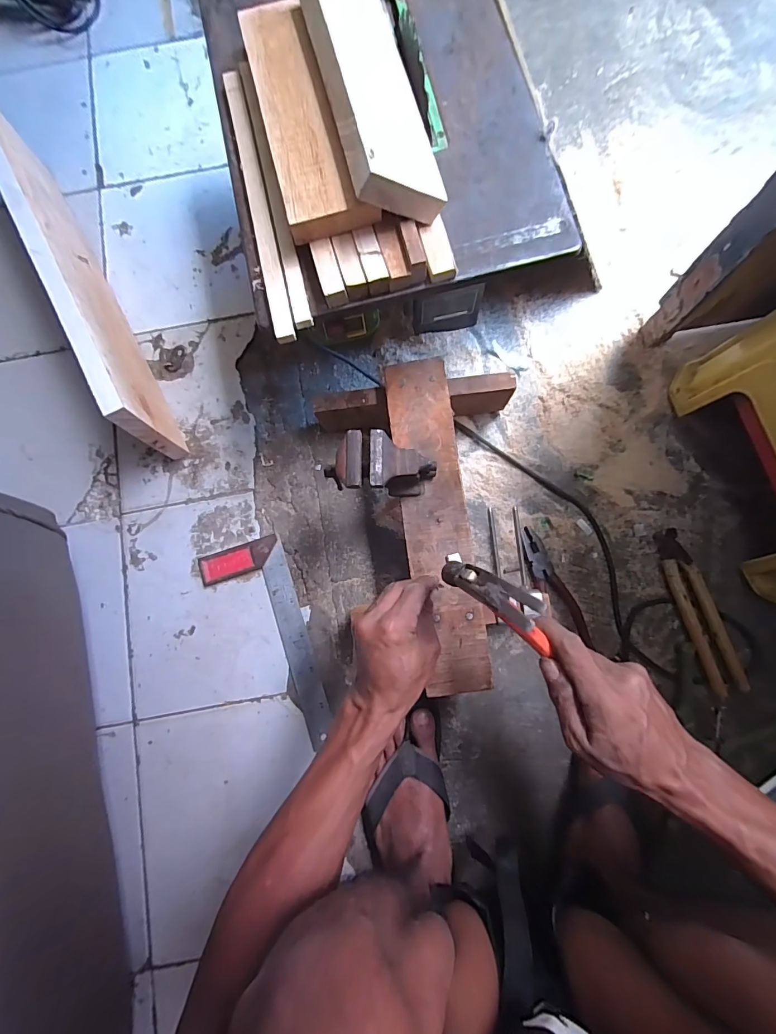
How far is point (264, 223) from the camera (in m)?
0.419
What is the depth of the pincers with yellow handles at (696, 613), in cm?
55.4
